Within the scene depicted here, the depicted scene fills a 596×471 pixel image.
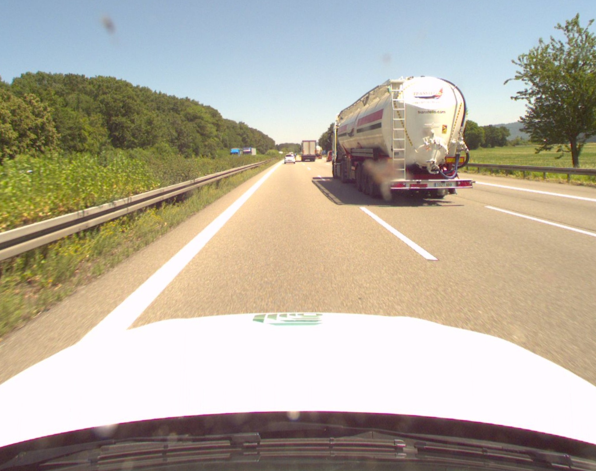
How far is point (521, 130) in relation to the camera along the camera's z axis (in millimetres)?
32382

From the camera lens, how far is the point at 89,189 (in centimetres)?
670

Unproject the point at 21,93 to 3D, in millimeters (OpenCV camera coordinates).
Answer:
(-44759, -22305, 64740)

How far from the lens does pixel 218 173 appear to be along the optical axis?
60.6ft

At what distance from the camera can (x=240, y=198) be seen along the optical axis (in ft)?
49.3

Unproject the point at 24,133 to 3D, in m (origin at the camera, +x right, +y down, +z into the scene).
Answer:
(-38.94, -14.14, 57.87)

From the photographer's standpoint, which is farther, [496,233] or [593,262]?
[496,233]

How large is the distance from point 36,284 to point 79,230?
1323 millimetres

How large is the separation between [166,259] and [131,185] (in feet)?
8.33

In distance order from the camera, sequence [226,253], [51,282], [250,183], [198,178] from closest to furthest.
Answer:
1. [51,282]
2. [226,253]
3. [198,178]
4. [250,183]

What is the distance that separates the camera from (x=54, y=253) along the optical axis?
18.2 feet

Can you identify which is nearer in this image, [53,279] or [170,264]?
[53,279]

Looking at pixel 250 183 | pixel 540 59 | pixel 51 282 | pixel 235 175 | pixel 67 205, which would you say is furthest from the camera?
pixel 540 59

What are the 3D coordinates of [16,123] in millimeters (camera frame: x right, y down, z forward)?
(-38691, -14957, 55679)

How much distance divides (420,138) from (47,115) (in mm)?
70888

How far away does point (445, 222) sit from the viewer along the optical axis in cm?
942

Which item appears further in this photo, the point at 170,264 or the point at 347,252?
the point at 347,252

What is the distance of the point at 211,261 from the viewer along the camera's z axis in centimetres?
630

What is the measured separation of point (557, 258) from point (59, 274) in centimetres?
668

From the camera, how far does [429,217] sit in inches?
404

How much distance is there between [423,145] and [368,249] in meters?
5.33

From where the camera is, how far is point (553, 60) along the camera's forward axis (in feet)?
95.0

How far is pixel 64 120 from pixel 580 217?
263 feet
